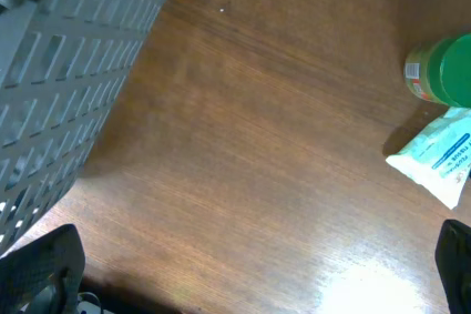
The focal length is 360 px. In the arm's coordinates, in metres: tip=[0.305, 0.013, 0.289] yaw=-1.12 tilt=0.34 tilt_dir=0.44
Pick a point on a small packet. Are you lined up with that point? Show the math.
Small packet: at (469, 131)
Where the gripper would land: (262, 115)
Error right in the picture ≈ 0.205 m
Error up in the picture ≈ -0.009 m
Picture right, in the arm's axes = (cos(yaw), sin(yaw)) = (cos(-1.12), sin(-1.12)) = (0.436, -0.900)
Picture up, in the arm's axes = (-sin(yaw), cos(yaw)) = (0.900, 0.436)
Move = error right × picture right + error up × picture up = 0.205 × (0.436, -0.900) + (-0.009) × (0.900, 0.436) = (0.081, -0.188) m
Target = tip + move = (0.305, 0.013) + (0.081, -0.188) = (0.386, -0.175) m
Length of the move = √(0.081² + (-0.188)²) = 0.205 m
Lined up (within 0.02 m)? 0.205 ≥ 0.02, so no
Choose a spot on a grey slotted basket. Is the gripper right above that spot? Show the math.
Grey slotted basket: at (48, 57)
Where the gripper would land: (262, 115)
Error right in the picture ≈ -0.109 m
Error up in the picture ≈ 0.053 m
Picture right, in the arm's axes = (cos(yaw), sin(yaw)) = (cos(-1.12), sin(-1.12)) = (0.436, -0.900)
Picture up, in the arm's axes = (-sin(yaw), cos(yaw)) = (0.900, 0.436)
Move = error right × picture right + error up × picture up = -0.109 × (0.436, -0.900) + 0.053 × (0.900, 0.436) = (0.000, 0.121) m
Target = tip + move = (0.305, 0.013) + (0.000, 0.121) = (0.305, 0.134) m
Length of the move = √(0.000² + 0.121²) = 0.121 m
Lined up (within 0.02 m)? 0.121 ≥ 0.02, so no
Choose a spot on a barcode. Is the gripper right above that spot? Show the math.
Barcode: at (412, 66)
Where the gripper would land: (262, 115)
Error right in the picture ≈ 0.151 m
Error up in the picture ≈ 0.055 m
Picture right, in the arm's axes = (cos(yaw), sin(yaw)) = (cos(-1.12), sin(-1.12)) = (0.436, -0.900)
Picture up, in the arm's axes = (-sin(yaw), cos(yaw)) = (0.900, 0.436)
Move = error right × picture right + error up × picture up = 0.151 × (0.436, -0.900) + 0.055 × (0.900, 0.436) = (0.115, -0.112) m
Target = tip + move = (0.305, 0.013) + (0.115, -0.112) = (0.420, -0.099) m
Length of the move = √(0.115² + (-0.112)²) = 0.161 m
Lined up (within 0.02 m)? 0.161 ≥ 0.02, so no
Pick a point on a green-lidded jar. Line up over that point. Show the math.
Green-lidded jar: at (459, 70)
Where the gripper would land: (262, 115)
Error right in the picture ≈ 0.168 m
Error up in the picture ≈ 0.050 m
Picture right, in the arm's axes = (cos(yaw), sin(yaw)) = (cos(-1.12), sin(-1.12)) = (0.436, -0.900)
Picture up, in the arm's axes = (-sin(yaw), cos(yaw)) = (0.900, 0.436)
Move = error right × picture right + error up × picture up = 0.168 × (0.436, -0.900) + 0.050 × (0.900, 0.436) = (0.118, -0.129) m
Target = tip + move = (0.305, 0.013) + (0.118, -0.129) = (0.423, -0.116) m
Length of the move = √(0.118² + (-0.129)²) = 0.175 m
Lined up before the move (within 0.02 m)? 0.175 ≥ 0.02, so no
